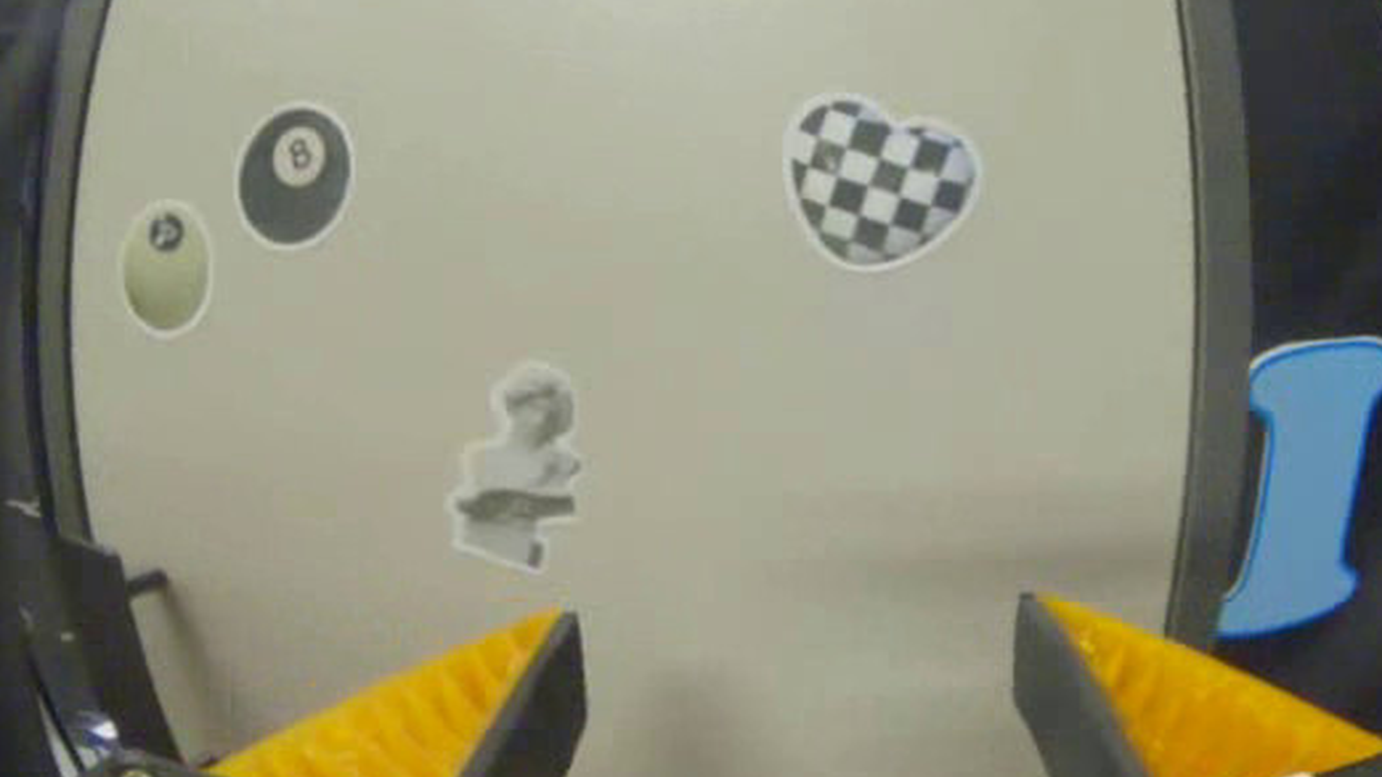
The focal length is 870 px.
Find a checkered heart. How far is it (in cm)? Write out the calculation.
Pixel: (847, 157)
Edges: (790, 159), (958, 218)
Size in pixels = sqrt((958 - 790)^2 + (218 - 159)^2) = 178 px
Real size ≈ 4.6 cm
Depth = focal length * real size / size in pixels = 870 * 4.6 / 178 = 22.5 cm
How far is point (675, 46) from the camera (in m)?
0.222
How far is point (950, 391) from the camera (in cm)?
21.5
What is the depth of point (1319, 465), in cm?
62.5
